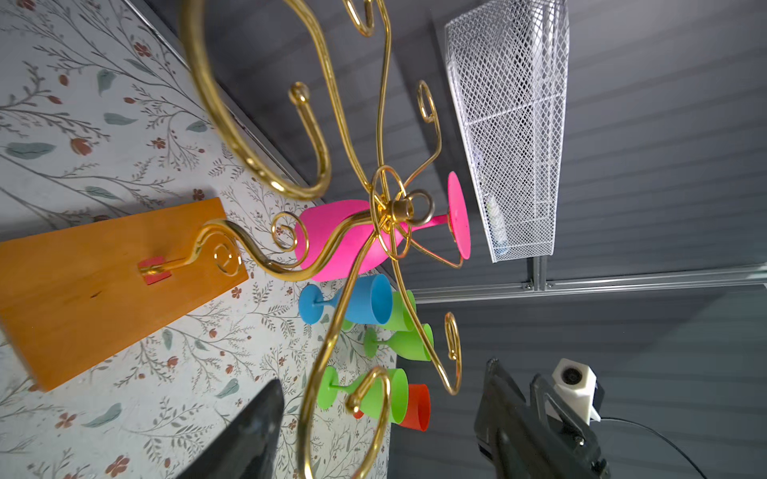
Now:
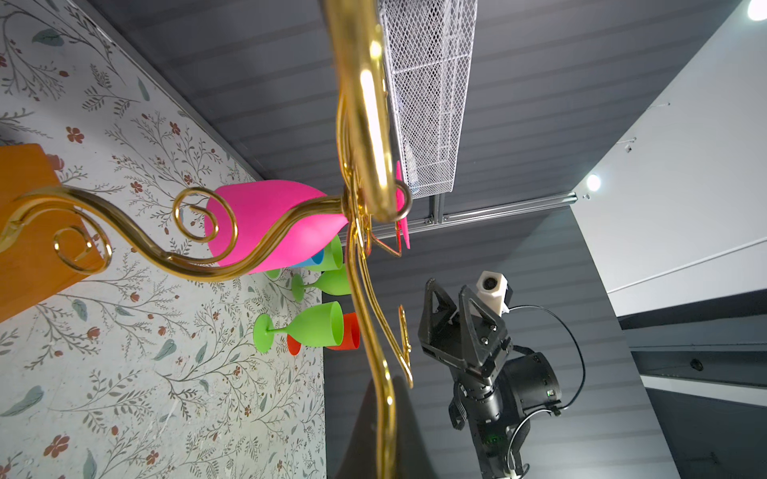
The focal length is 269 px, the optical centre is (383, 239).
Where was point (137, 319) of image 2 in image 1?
[210, 355]
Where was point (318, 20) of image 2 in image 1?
[399, 87]
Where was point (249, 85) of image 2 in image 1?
[339, 149]
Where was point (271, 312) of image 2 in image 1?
[338, 365]
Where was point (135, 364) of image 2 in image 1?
[199, 398]
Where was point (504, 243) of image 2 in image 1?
[641, 328]
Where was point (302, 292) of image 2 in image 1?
[375, 349]
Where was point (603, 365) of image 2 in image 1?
out of view
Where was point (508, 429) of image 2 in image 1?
out of view
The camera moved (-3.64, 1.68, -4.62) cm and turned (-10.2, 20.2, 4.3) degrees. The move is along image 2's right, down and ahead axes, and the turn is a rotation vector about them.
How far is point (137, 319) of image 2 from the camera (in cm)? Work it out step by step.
Same point in image 1: (210, 355)
Lens distortion: small
Without the rotation = (210, 355) rotated by (10.2, -20.2, -4.3) degrees = (64, 352)
Parallax in x = 64 - 137 = -73 px
Pixels from centre = 64 - 383 = -319 px
Depth = (focal length * move right - pixels from centre * move ahead) / parallax = (269 * (-3.64) - (-319) * (-4.62)) / (-73) = (-979.16 - 1473.78) / (-73) = -2452.94 / (-73) = 33.6 cm
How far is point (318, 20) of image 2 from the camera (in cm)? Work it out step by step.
Same point in image 1: (399, 87)
Lens distortion: small, but non-square pixels can throw off triangulation
Depth ~ 40.1 cm
